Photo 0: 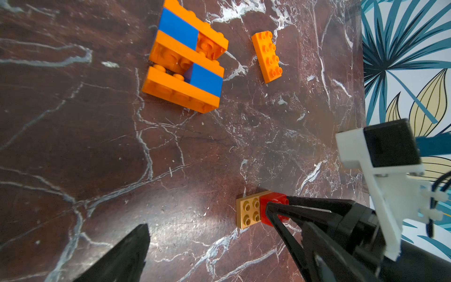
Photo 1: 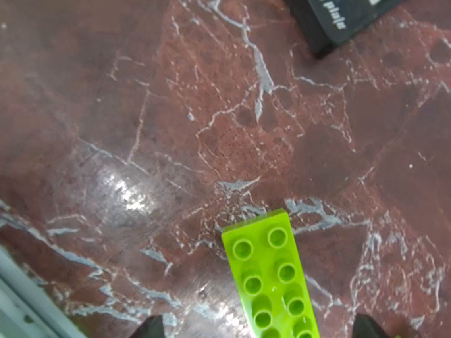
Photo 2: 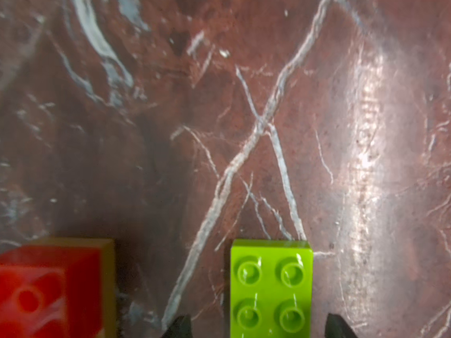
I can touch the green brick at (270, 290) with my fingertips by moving 1 cm right, 0 cm up and 1 cm forward.
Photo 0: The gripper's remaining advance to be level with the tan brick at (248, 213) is 8 cm.
